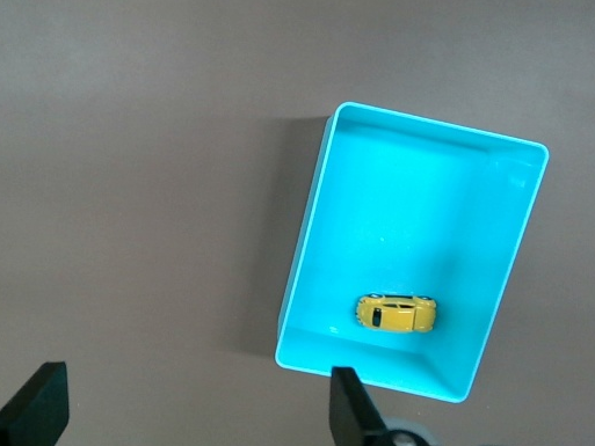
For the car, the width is 4.6 cm.
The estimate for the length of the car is 10.4 cm.
